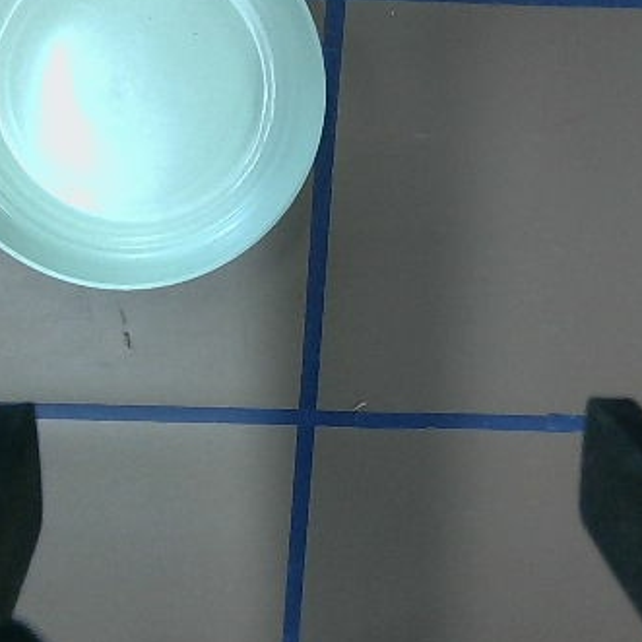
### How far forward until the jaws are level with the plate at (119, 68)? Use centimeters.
It's 30.7 centimeters.

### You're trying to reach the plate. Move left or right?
I'm going with left.

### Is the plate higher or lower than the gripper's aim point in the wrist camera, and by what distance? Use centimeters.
Moving 4.2 centimeters up aligns it.

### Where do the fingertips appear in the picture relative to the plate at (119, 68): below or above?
The fingertips appear below the plate at (119, 68) in the picture.

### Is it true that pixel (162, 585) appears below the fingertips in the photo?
Yes.

